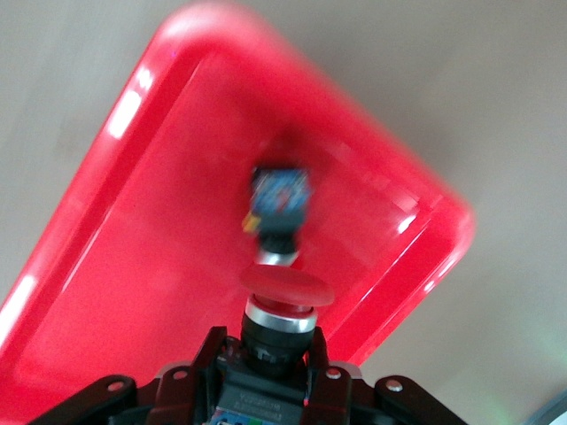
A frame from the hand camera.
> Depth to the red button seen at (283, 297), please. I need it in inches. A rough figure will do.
5 in
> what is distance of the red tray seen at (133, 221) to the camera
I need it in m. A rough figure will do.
0.23 m
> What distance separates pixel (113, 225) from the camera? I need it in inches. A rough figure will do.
9 in
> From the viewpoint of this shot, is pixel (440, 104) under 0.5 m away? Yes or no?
Yes
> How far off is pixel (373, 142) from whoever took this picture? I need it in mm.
216 mm
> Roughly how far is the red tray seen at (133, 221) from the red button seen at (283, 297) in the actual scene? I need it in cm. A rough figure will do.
15 cm
